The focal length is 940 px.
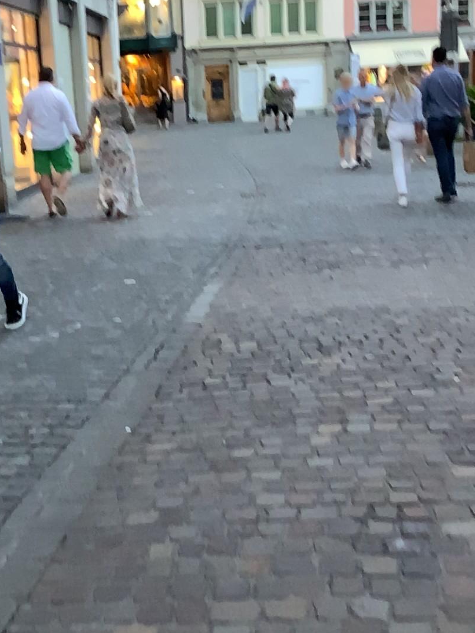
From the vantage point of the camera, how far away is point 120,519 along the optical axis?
10.2 feet

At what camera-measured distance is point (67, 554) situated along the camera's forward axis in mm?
2907

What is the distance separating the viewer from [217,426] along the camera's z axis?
12.7 ft

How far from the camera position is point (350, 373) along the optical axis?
4.43 m

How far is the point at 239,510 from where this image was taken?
309 centimetres

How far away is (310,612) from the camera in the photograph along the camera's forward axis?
2.45 m

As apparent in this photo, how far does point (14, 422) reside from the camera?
408 centimetres

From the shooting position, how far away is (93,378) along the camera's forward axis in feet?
15.2

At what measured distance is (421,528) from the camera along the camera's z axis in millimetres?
2868
